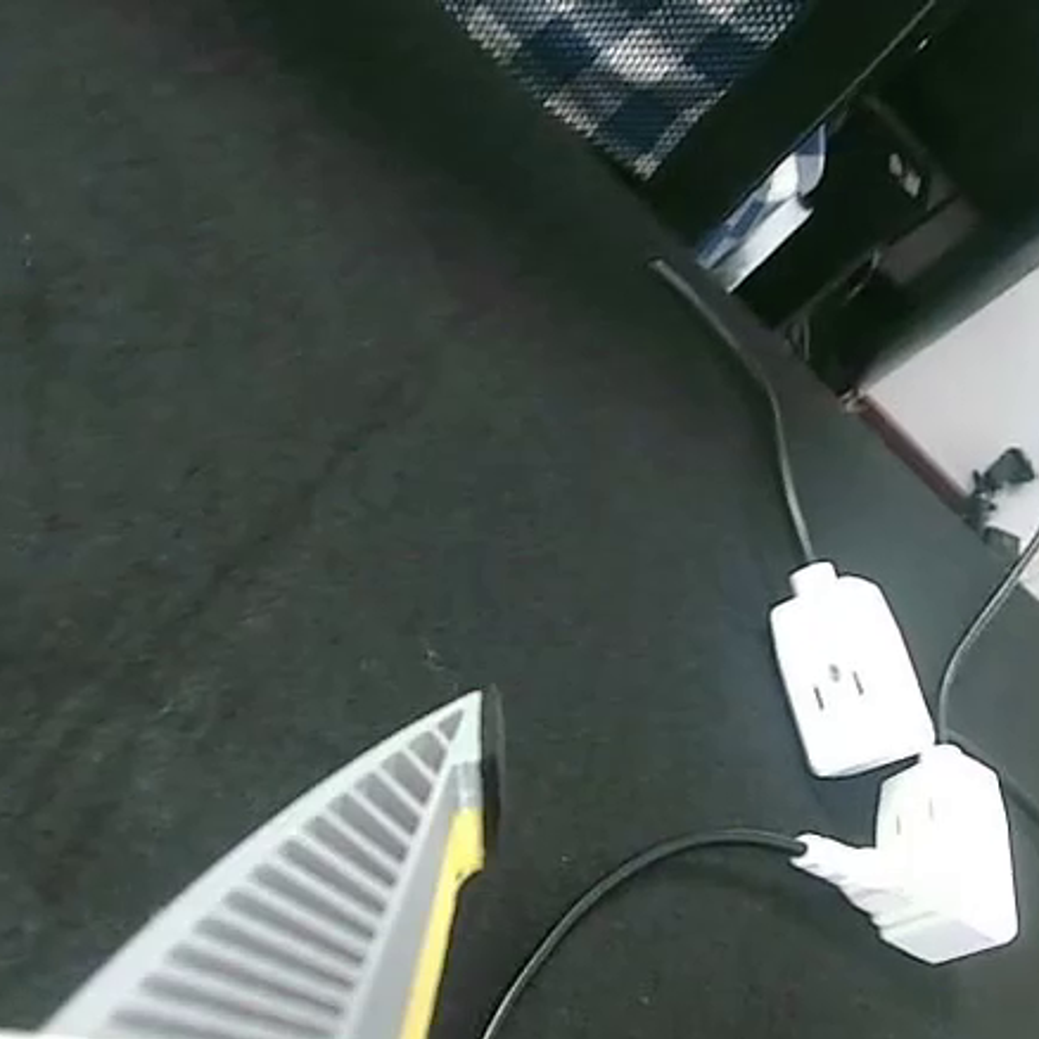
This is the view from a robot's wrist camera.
Physically, the white plug at pixel x=843, y=651 is about 58mm in length.
The white plug at pixel x=843, y=651 measures 33mm across.
The estimated depth of the white plug at pixel x=843, y=651 from the camera is 286mm.
